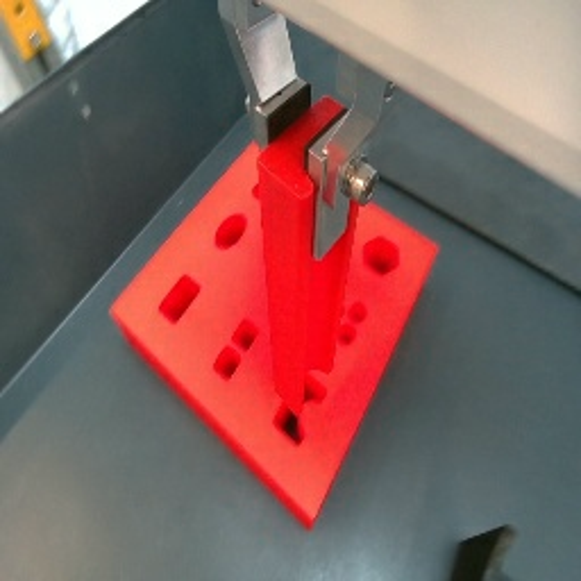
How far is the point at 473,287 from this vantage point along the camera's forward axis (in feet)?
1.28

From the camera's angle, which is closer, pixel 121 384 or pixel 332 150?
pixel 332 150

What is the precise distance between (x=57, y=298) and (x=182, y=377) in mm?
177

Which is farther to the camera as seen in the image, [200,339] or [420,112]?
[420,112]

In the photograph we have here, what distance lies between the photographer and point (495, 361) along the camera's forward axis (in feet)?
1.15

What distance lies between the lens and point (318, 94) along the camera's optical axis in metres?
0.48

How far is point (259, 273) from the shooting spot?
0.34 m

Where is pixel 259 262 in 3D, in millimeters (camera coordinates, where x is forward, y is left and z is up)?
(348, 24, 21)

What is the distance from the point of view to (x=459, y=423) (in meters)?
0.33

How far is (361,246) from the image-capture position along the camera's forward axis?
1.158 ft

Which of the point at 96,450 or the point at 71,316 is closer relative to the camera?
the point at 96,450

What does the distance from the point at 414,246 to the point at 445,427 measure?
13.3 cm

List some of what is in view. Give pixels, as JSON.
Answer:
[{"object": "flat red board", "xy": [194, 296]}]

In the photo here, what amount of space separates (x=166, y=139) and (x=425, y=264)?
31.7cm

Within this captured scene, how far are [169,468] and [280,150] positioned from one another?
266 mm

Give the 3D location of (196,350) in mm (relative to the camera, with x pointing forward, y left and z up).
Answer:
(308, 76, -39)

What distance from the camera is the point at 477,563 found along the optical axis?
0.24 metres

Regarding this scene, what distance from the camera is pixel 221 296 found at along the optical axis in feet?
1.09
